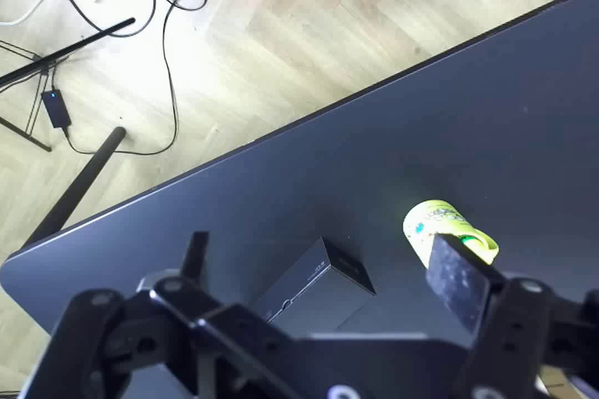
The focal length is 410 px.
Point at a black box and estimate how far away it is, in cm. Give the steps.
Position in the image: (324, 288)
Edge pixels: (289, 268), (341, 322)
Apparent span = sqrt((341 - 289)^2 + (322 - 268)^2) = 75 px
Physical span ≈ 12.0 cm
Distance = focal length * physical span / apparent span = 410 * 12.0 / 75 = 65.6 cm
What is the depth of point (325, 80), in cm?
127.5
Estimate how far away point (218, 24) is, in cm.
119.6
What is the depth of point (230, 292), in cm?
72.6
